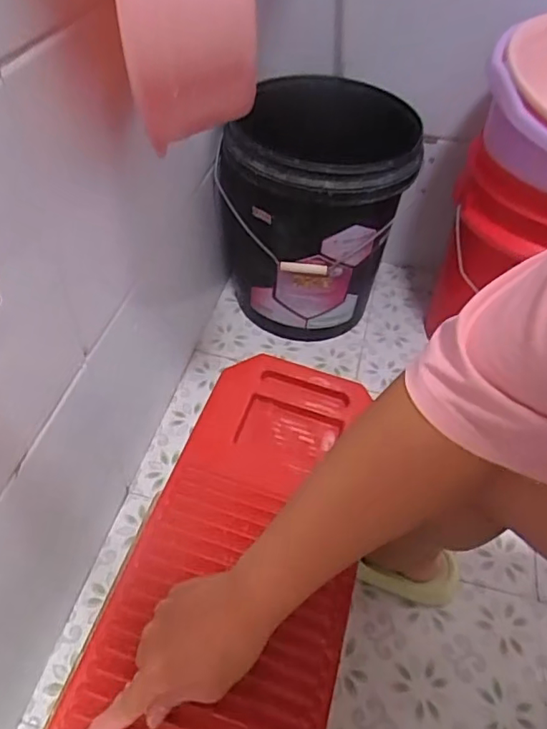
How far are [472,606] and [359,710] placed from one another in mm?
212

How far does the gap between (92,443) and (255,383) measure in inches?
10.56

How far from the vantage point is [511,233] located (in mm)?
830

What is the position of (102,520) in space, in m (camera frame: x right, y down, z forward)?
(-0.239, 0.218, 0.773)

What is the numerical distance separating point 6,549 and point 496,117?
2.827 feet

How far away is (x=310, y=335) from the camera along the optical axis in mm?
1075

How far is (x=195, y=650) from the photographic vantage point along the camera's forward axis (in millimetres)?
357

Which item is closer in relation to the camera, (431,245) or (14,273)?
(14,273)

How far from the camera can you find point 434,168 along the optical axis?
1087mm

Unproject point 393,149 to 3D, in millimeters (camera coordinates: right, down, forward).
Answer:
(244, -438, 1125)

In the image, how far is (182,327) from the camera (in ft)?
3.474

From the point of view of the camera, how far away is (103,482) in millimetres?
777

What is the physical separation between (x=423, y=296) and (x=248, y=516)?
80.8cm

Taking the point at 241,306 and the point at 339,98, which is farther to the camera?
the point at 241,306

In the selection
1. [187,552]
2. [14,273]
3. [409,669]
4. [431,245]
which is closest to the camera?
[187,552]

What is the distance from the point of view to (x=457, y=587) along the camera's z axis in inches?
30.42

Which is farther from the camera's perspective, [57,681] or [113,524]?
[113,524]

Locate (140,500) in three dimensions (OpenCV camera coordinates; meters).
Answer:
(-0.201, 0.206, 0.835)

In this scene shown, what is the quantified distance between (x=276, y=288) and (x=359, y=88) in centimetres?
38.8

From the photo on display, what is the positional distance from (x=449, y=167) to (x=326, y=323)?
40.4 cm

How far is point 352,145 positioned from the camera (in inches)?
42.25

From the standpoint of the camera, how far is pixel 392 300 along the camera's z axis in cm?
119.3

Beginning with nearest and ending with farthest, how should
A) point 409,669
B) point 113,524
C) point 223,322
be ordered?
point 409,669 < point 113,524 < point 223,322
